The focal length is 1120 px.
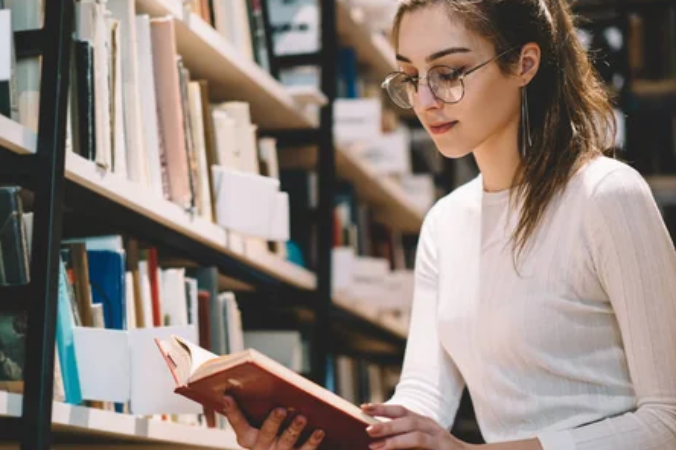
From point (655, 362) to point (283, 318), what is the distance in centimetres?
152

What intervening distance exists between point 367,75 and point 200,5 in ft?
4.82

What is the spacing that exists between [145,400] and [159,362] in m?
0.06

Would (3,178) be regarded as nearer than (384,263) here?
Yes

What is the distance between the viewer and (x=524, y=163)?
1.51m

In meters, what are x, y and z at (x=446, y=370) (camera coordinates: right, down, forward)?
(0.16, 0.21, 1.62)

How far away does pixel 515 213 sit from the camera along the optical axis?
4.93 feet

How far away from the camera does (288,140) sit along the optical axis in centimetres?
279

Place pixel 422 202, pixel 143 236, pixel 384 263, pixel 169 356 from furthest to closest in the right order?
pixel 422 202
pixel 384 263
pixel 143 236
pixel 169 356

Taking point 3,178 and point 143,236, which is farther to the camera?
point 143,236

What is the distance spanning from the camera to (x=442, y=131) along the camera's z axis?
1.51 m

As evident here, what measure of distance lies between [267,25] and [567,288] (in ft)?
4.68

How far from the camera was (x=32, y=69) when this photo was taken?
1.58 metres

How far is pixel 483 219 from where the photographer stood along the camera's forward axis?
1.57 meters

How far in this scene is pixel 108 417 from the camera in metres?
1.69

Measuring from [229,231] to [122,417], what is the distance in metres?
0.59

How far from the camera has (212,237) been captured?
215cm

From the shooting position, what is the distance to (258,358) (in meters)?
1.19

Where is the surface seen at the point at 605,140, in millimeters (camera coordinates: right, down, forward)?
(361, -114, 1516)

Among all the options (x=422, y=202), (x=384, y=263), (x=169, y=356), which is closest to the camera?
(x=169, y=356)

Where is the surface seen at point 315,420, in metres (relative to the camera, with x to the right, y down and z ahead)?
(-0.02, 0.22, 1.27)

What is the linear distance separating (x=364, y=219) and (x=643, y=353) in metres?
2.16

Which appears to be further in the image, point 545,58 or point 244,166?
point 244,166
